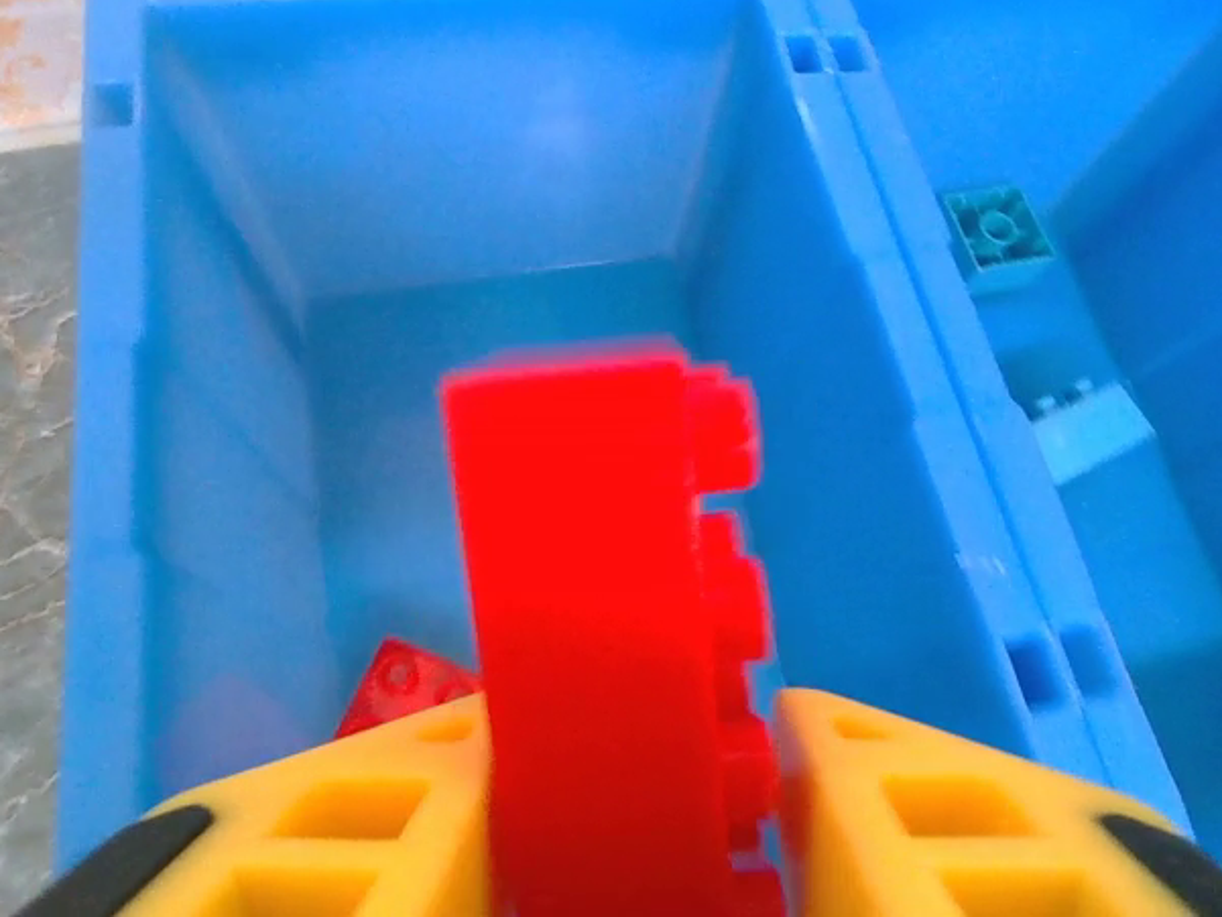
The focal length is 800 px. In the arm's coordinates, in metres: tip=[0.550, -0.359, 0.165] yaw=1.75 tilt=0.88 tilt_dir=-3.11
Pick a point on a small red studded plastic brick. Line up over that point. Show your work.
Small red studded plastic brick: pixel (621, 613)
Going straight down, the gripper lands at: (650, 727)
Offset right in the picture ≈ -0.008 m
Offset up in the picture ≈ 0.007 m
Picture right, in the arm's axes = (cos(yaw), sin(yaw)) = (cos(1.75), sin(1.75)) = (-0.178, 0.984)
Picture up, in the arm's axes = (-sin(yaw), cos(yaw)) = (-0.984, -0.178)
Move = offset right × picture right + offset up × picture up = -0.008 × (-0.178, 0.984) + 0.007 × (-0.984, -0.178) = (-0.005, -0.009) m
New position = tip + move = (0.550, -0.359) + (-0.005, -0.009) = (0.545, -0.368) m
Length of the move = √((-0.005)² + (-0.009)²) = 0.010 m
Lined up before the move (within 0.02 m)? 0.010 < 0.02, so yes
